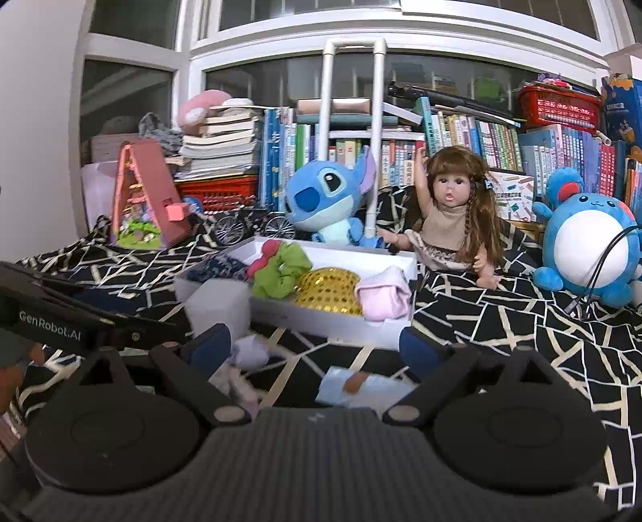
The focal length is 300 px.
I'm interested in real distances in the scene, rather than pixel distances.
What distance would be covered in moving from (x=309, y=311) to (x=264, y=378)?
8.7 cm

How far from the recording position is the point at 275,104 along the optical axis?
2.944 feet

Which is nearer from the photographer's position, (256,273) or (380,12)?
(256,273)

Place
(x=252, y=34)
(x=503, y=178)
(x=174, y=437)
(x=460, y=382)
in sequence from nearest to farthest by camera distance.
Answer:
(x=174, y=437), (x=460, y=382), (x=503, y=178), (x=252, y=34)

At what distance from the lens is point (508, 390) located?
61mm

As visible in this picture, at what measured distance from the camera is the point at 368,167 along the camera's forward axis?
54.6 cm

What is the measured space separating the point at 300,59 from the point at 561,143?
2.590 feet

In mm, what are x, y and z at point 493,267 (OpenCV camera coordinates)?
(303, 18, 452)

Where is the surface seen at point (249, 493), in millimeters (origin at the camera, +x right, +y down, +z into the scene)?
(-12, 40, 38)

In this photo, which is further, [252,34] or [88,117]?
[252,34]

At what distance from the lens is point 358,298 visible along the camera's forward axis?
1.131 ft

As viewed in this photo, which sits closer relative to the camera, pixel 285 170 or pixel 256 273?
pixel 256 273

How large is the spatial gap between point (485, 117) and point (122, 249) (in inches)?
34.53

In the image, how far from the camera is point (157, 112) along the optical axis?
775mm

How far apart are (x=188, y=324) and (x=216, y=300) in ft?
0.279

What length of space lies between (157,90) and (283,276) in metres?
0.806

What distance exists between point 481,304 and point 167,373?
0.414 metres

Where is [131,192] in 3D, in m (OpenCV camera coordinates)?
(-0.424, -0.148, 0.578)

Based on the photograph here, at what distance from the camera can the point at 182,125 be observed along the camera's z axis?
2.287ft

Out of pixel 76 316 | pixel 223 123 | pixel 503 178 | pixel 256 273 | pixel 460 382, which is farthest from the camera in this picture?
pixel 223 123

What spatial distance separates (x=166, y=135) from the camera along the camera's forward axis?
0.724 meters

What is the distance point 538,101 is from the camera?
0.477 meters

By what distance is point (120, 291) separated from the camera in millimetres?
391
